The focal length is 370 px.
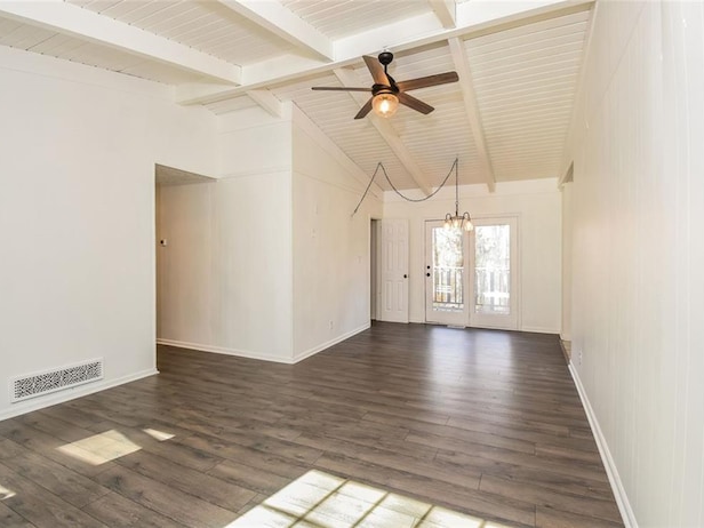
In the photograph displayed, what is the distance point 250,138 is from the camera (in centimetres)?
518

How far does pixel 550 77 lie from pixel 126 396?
5.60 meters

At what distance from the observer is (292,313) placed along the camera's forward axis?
16.2 feet

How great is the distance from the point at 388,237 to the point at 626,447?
618 centimetres

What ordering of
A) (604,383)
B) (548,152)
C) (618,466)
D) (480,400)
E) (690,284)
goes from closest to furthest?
(690,284), (618,466), (604,383), (480,400), (548,152)

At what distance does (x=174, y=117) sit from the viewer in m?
4.79

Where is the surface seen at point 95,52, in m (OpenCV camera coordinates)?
(-2.54, -2.10, 3.71)

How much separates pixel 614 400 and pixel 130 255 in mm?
4758

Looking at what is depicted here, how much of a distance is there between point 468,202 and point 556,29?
13.3 ft

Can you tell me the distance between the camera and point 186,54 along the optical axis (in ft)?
12.6

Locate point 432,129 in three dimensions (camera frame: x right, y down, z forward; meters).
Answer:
(1.15, -1.91, 5.31)

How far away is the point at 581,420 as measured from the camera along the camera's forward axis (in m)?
3.17

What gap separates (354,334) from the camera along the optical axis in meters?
6.64

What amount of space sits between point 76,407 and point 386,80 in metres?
4.14

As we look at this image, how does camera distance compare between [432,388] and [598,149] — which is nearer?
[598,149]

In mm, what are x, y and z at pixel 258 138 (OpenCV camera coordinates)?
(-1274, -1716, 5133)

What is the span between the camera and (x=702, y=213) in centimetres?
123

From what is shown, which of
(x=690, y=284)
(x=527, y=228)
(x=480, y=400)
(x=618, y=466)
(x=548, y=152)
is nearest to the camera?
(x=690, y=284)

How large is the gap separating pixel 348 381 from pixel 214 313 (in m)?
2.40

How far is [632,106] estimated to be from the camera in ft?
6.69

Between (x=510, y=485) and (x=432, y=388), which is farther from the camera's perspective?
(x=432, y=388)

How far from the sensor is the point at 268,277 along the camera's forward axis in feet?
16.7

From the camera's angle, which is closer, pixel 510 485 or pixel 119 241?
pixel 510 485
